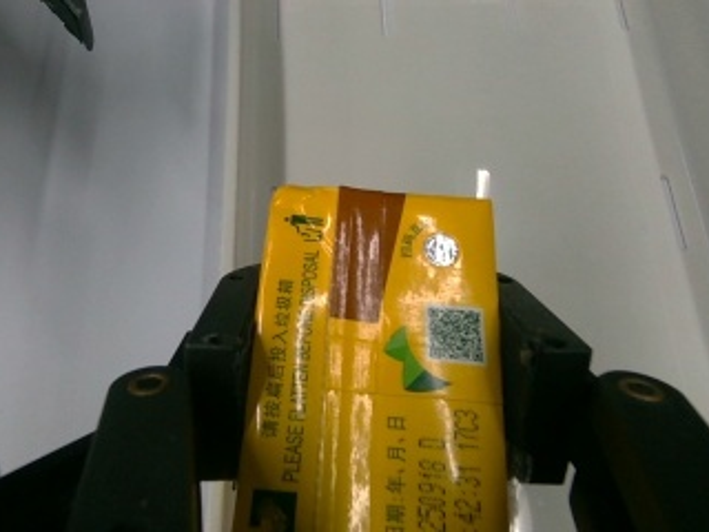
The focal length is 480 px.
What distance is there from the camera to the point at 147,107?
9.07 inches

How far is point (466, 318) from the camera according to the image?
8.3cm

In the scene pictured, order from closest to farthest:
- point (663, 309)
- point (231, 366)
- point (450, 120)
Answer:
point (231, 366), point (663, 309), point (450, 120)

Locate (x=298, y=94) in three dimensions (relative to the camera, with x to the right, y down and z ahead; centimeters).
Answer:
(-2.8, -8.4, 23.5)

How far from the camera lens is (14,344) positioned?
0.191 metres

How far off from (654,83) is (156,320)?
25.9 cm

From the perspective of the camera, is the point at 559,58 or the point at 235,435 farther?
the point at 559,58

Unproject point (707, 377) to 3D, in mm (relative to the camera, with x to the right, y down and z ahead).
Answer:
(139, 44, 202)

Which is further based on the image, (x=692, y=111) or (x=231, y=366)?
(x=692, y=111)

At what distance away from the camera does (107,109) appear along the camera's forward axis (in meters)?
0.229

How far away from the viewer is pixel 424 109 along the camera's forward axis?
237mm

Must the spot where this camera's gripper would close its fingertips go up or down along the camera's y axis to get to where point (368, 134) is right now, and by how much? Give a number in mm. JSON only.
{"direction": "up", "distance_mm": 70}

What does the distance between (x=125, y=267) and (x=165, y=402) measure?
0.532ft

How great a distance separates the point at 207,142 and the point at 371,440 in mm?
189

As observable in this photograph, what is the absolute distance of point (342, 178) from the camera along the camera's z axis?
222 millimetres

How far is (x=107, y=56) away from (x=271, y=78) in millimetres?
90

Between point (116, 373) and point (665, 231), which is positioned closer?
point (116, 373)

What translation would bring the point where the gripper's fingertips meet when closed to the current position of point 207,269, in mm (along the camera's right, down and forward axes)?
(-64, -5, 94)

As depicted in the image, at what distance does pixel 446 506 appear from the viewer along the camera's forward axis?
0.236ft

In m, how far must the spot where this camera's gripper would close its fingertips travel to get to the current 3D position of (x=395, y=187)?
0.119

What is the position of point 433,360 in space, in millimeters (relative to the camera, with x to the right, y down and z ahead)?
(13, 15, 80)

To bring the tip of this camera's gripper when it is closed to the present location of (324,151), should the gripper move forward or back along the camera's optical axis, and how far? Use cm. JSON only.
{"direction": "forward", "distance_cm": 11.4}

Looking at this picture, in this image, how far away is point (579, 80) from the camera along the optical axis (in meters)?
0.246

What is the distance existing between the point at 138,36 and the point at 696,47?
0.265 m

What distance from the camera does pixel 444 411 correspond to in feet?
0.252

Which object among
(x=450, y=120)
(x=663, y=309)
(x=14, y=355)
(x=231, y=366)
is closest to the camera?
(x=231, y=366)

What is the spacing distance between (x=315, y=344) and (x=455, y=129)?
0.595 feet
